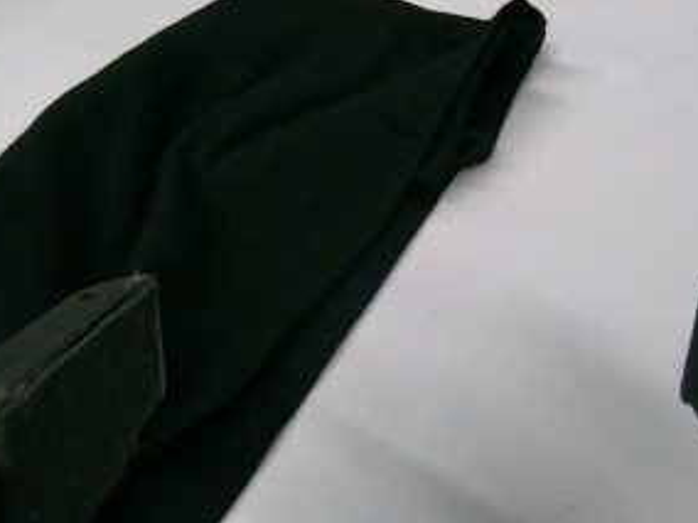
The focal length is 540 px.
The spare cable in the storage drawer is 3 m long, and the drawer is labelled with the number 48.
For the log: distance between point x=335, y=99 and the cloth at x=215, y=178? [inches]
roughly 2.7 inches
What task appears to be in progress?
Handling or folding fabric
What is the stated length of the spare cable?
The spare cable is stated to be 3 m long.
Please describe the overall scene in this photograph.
A dark piece of fabric with several folds lies across a plain, pale surface. A worn, dark gripper finger enters the view at the lower left, and part of another dark object is visible at the right edge.
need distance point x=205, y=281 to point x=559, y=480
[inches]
roughly 5.4 inches
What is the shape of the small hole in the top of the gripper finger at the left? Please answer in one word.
Oval
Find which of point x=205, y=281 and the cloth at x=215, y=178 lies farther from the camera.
the cloth at x=215, y=178
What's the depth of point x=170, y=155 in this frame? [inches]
roughly 9.6 inches
